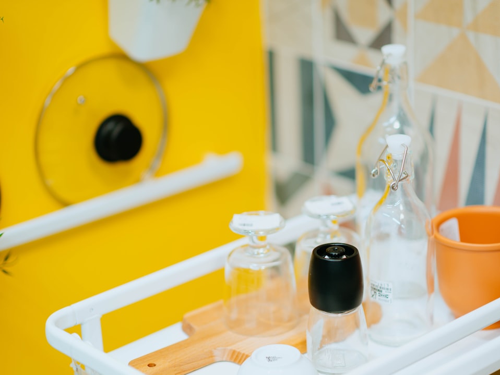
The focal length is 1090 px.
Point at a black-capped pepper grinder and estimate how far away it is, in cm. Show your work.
Position in the image: (336, 310)
Edge pixels: (335, 243), (337, 373)
Apparent size = sqrt((337 - 335)^2 + (373 - 243)^2) = 130 px
True size ≈ 14.4 cm
Distance = focal length * true size / apparent size = 1090 * 14.4 / 130 = 120.7 cm
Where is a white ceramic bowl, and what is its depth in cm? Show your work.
Position in the image: (276, 362)
Edge pixels: (243, 362), (312, 363)
Apparent size = sqrt((312 - 243)^2 + (363 - 362)^2) = 69 px
True size ≈ 7.3 cm
Distance = focal length * true size / apparent size = 1090 * 7.3 / 69 = 115.3 cm
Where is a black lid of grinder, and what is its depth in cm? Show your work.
Position in the image: (335, 278)
Edge pixels: (335, 243), (336, 313)
Apparent size = sqrt((336 - 335)^2 + (313 - 243)^2) = 70 px
True size ≈ 7.6 cm
Distance = focal length * true size / apparent size = 1090 * 7.6 / 70 = 118.3 cm
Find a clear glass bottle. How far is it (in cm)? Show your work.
Position in the image: (399, 254)
Edge pixels: (399, 134), (400, 344)
Apparent size = sqrt((400 - 399)^2 + (344 - 134)^2) = 210 px
True size ≈ 25.4 cm
Distance = focal length * true size / apparent size = 1090 * 25.4 / 210 = 131.8 cm
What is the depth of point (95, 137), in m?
1.60
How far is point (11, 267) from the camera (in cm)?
152.0
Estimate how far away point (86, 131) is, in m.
1.59
